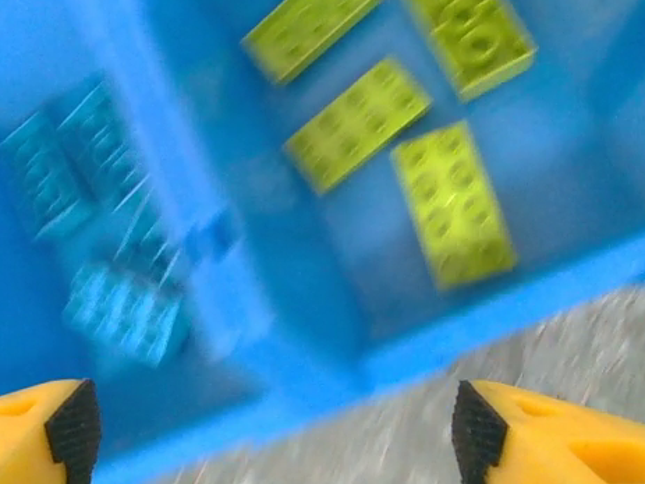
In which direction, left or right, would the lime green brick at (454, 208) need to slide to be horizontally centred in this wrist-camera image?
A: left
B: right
A
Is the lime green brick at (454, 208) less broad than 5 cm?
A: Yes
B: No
A
